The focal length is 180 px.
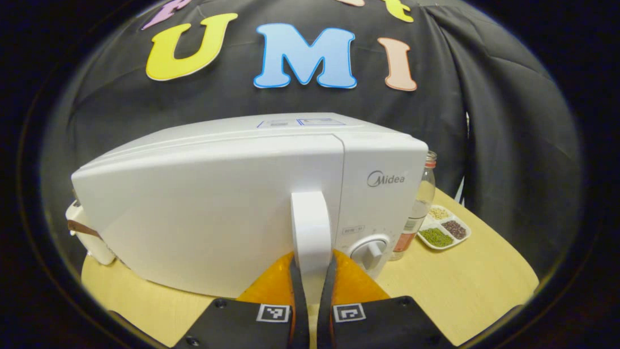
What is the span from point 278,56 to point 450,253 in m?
0.820

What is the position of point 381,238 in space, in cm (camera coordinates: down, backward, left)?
(6.6, -14.6, -6.5)

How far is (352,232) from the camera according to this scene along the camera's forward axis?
137 mm

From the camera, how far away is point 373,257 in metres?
0.136

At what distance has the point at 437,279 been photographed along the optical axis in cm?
21.9

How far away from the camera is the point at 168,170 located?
93mm

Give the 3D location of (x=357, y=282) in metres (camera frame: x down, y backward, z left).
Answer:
(0.073, -0.086, -0.028)

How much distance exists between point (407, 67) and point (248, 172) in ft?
2.802

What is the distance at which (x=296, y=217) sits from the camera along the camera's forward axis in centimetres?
10.1

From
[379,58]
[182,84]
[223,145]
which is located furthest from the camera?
[379,58]

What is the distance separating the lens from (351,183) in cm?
11.7

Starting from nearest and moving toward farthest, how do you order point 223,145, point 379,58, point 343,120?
point 223,145 < point 343,120 < point 379,58

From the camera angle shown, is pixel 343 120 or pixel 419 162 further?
pixel 343 120

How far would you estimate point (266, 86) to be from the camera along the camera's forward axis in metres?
0.530

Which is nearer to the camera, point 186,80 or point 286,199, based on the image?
point 286,199

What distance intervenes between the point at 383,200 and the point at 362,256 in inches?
2.66

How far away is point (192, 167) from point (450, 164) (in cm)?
104.0

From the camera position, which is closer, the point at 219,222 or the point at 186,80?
the point at 219,222

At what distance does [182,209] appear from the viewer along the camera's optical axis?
0.106 meters

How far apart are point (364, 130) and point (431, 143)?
0.780 meters

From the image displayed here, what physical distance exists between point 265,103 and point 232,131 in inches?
18.80

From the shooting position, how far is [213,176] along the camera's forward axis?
10.0 centimetres

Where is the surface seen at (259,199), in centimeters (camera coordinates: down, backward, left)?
(1.8, -11.1, 3.2)
